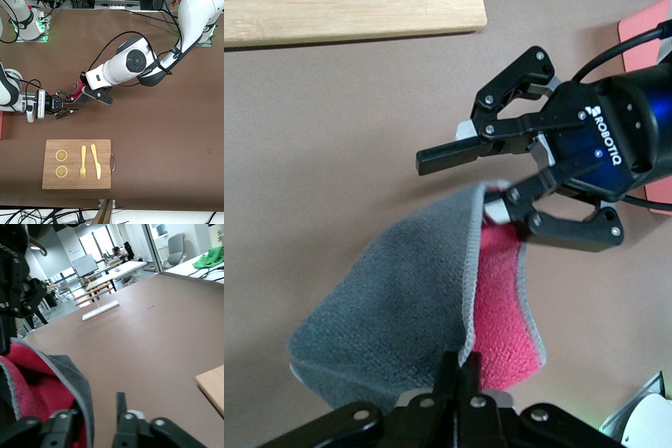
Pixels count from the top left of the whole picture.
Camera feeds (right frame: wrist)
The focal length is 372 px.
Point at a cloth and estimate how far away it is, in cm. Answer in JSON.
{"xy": [424, 306], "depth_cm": 17.5}
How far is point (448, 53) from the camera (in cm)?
38.3
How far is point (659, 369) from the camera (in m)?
0.70
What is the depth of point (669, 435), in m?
0.59
